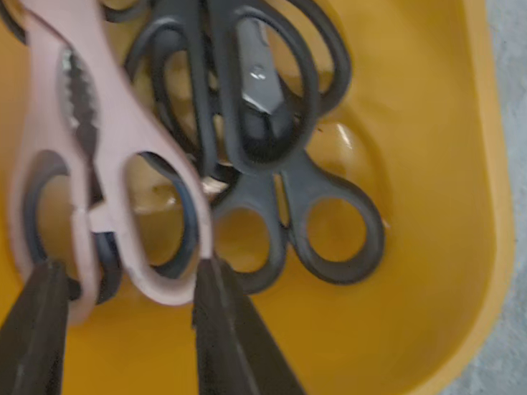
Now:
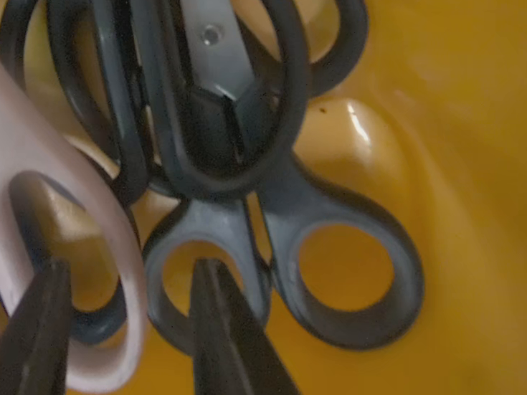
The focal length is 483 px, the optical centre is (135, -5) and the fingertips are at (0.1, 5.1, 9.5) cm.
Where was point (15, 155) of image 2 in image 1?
[139, 141]
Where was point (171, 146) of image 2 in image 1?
[232, 142]
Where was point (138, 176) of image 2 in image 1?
[210, 160]
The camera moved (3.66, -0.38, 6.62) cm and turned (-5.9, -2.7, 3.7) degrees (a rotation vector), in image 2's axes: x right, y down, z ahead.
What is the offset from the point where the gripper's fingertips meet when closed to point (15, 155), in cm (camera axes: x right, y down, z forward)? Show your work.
Match in image 1: (139, 141)
Lens distortion: small
With the camera's turn undone = (139, 141) rotated by (5.9, 2.7, -3.7) degrees = (169, 87)
Shift in x = 169 - 15 = 154 px
Pixels from centre = 169 - 135 = 34 px
Depth = (focal length × move right - pixels from centre × move ahead) / shift = (483 × 3.66 - 34 × 6.62) / 154 = (1767.78 - 225.08) / 154 = 1542.7 / 154 = 10.0 cm
Right of the camera ≈ -2.5 cm
Down from the camera ≈ 3.1 cm
From the fingertips = (right, down, depth) - fingertips = (-2.5, 3.1, 10.0) - (0.1, 5.1, 9.5) = (-2.6, -2.0, 0.5) cm
If I closed now, would that point be between the fingertips? maybe
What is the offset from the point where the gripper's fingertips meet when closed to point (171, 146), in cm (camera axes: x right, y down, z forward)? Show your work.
Match in image 1: (232, 142)
Lens distortion: small
With the camera's turn undone = (232, 142) rotated by (5.9, 2.7, -3.7) degrees = (261, 83)
Shift in x = 261 - 171 = 90 px
Pixels from centre = 261 - 135 = 126 px
Depth = (focal length × move right - pixels from centre × move ahead) / shift = (483 × 3.66 - 126 × 6.62) / 90 = (1767.78 - 834.12) / 90 = 933.66 / 90 = 10.4 cm
Right of the camera ≈ 0.8 cm
Down from the camera ≈ 3.0 cm
From the fingertips = (right, down, depth) - fingertips = (0.8, 3.0, 10.4) - (0.1, 5.1, 9.5) = (0.7, -2.1, 0.9) cm
If I closed now, would that point be between the fingertips? no
